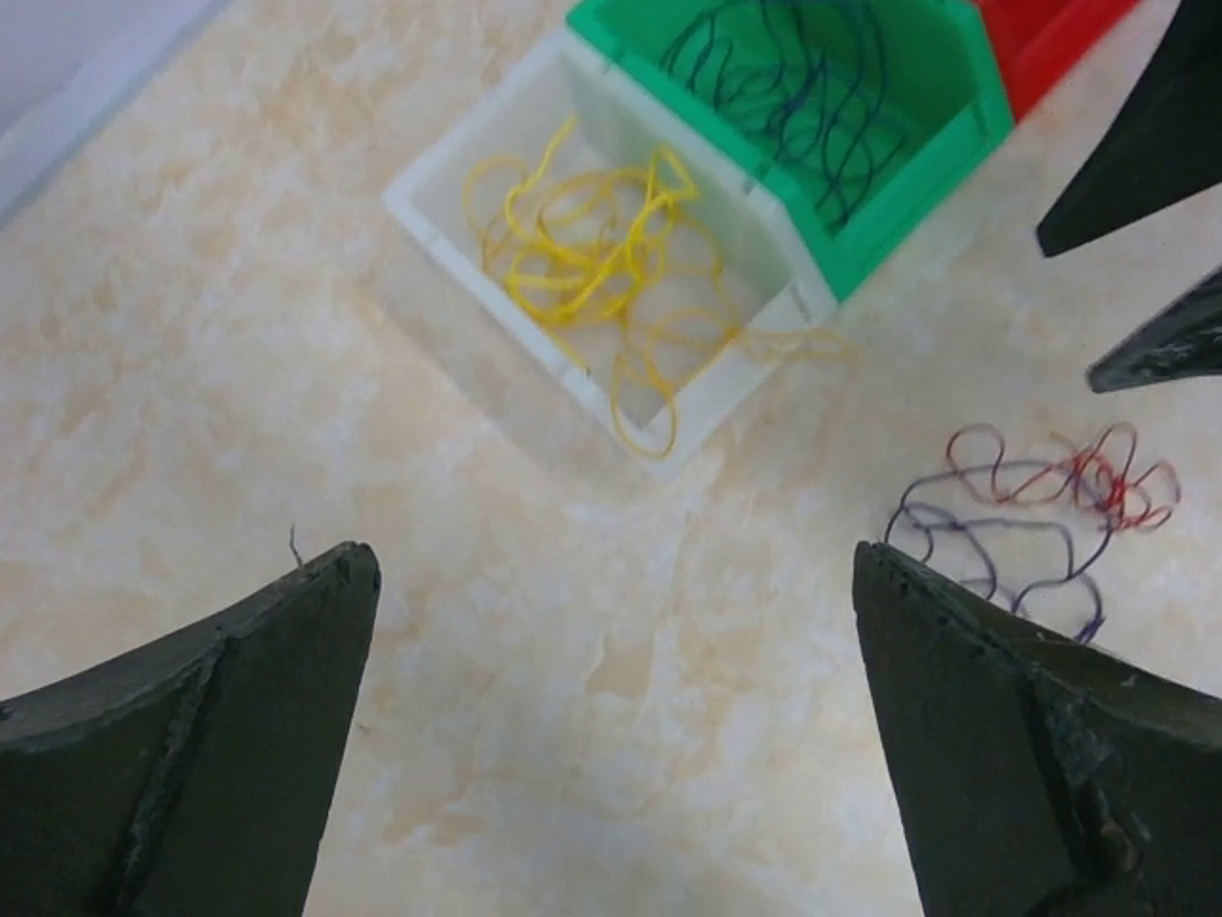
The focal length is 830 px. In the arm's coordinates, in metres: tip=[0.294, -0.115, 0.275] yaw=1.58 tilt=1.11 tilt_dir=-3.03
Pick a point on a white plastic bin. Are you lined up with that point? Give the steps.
White plastic bin: at (562, 85)
Going straight down, the gripper lands at: (726, 621)
Gap right in the picture ≈ -0.064 m
Gap up in the picture ≈ 0.249 m
Picture right, in the arm's axes = (cos(yaw), sin(yaw)) = (cos(1.58), sin(1.58)) = (-0.009, 1.000)
Picture up, in the arm's axes = (-sin(yaw), cos(yaw)) = (-1.000, -0.009)
Move = gap right × picture right + gap up × picture up = -0.064 × (-0.009, 1.000) + 0.249 × (-1.000, -0.009) = (-0.248, -0.066) m
Target = tip + move = (0.294, -0.115) + (-0.248, -0.066) = (0.046, -0.181) m
Length of the move = √((-0.248)² + (-0.066)²) = 0.257 m
Lined up (within 0.02 m)? 0.257 ≥ 0.02, so no
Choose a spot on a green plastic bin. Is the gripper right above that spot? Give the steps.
Green plastic bin: at (946, 119)
Going straight down, the gripper lands at: (726, 621)
Gap right in the picture ≈ 0.118 m
Gap up in the picture ≈ 0.240 m
Picture right, in the arm's axes = (cos(yaw), sin(yaw)) = (cos(1.58), sin(1.58)) = (-0.009, 1.000)
Picture up, in the arm's axes = (-sin(yaw), cos(yaw)) = (-1.000, -0.009)
Move = gap right × picture right + gap up × picture up = 0.118 × (-0.009, 1.000) + 0.240 × (-1.000, -0.009) = (-0.241, 0.116) m
Target = tip + move = (0.294, -0.115) + (-0.241, 0.116) = (0.053, 0.001) m
Length of the move = √((-0.241)² + 0.116²) = 0.267 m
Lined up (within 0.02 m)? 0.267 ≥ 0.02, so no
